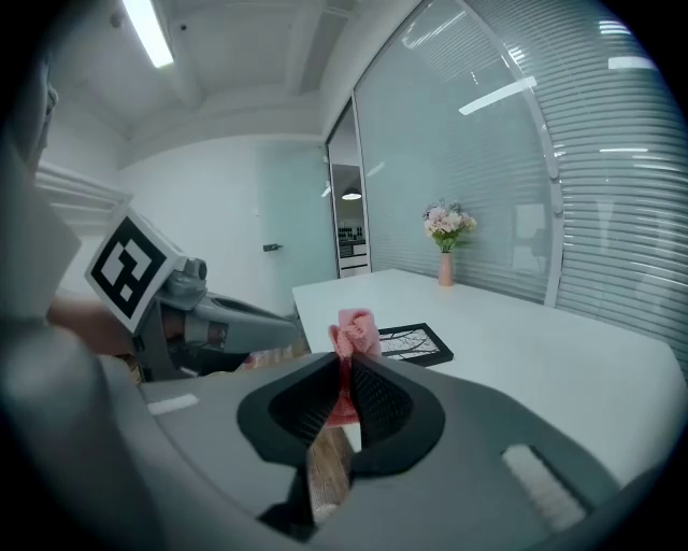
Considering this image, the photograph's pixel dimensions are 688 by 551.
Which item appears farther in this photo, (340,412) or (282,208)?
(282,208)

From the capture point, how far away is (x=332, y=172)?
77.96 inches

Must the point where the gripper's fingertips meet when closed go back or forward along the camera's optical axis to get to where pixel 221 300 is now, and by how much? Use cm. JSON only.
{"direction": "forward", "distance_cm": 4.7}

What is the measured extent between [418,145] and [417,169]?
0.12 metres

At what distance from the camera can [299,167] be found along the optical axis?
5.918 ft

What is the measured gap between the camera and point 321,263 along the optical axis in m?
2.06

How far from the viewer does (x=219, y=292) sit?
1.62m

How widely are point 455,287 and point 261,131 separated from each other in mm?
2593

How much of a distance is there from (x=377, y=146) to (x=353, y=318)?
117.9cm

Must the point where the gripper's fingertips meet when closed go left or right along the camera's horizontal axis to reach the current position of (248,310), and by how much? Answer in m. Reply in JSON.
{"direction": "left", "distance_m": 0.109}

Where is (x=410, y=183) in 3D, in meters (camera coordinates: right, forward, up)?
(0.326, 0.742, 0.450)

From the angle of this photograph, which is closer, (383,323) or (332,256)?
(383,323)

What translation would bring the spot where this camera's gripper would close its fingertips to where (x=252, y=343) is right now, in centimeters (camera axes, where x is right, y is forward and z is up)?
(-7.0, 0.8, -0.7)

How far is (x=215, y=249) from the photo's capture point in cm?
155.7

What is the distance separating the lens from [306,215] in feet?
6.30

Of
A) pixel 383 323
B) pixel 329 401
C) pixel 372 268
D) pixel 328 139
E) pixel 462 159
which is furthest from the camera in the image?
pixel 328 139

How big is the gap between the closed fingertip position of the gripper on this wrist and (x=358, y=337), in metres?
0.02

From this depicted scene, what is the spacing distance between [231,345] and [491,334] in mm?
418

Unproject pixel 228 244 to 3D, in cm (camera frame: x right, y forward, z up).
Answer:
(-136.6, 161.3, 30.0)

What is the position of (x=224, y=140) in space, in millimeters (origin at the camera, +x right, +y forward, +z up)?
(-1532, 1391, 1630)

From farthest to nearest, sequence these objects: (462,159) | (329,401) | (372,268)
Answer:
(372,268)
(462,159)
(329,401)

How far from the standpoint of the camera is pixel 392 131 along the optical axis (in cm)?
74.8

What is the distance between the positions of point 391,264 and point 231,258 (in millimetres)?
1746

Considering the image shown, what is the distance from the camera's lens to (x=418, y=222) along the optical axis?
2.454 feet

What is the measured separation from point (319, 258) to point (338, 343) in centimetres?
197.1

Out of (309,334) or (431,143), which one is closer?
(309,334)

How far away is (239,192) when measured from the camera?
158.0cm
